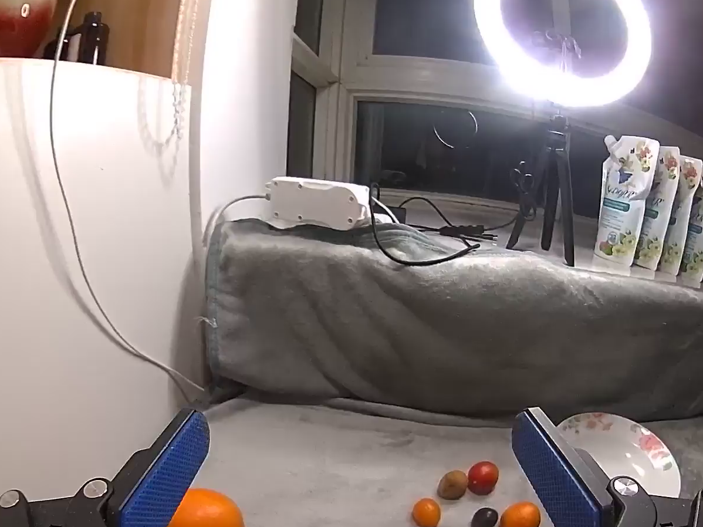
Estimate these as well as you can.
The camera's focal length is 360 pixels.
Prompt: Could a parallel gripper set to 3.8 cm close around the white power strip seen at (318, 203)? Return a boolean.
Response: false

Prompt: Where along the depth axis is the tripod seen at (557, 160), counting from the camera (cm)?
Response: 41.1

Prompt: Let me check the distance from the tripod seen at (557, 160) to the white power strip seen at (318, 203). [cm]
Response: 32.6

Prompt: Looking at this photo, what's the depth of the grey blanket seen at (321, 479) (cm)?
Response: 32.8

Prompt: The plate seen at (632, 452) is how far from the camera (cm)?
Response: 32.2

